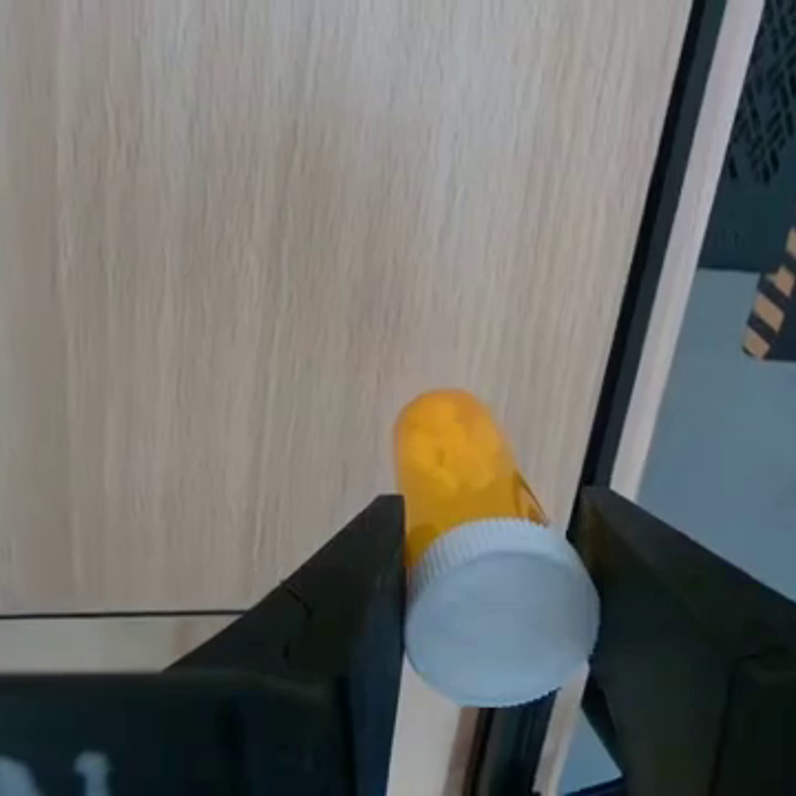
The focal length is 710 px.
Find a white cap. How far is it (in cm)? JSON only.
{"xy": [441, 631], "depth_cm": 8.8}
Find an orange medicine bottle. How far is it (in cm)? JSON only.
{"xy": [458, 469], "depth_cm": 11.7}
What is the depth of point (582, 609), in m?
0.089
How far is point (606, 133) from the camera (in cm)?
16.2
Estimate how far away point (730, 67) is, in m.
0.173
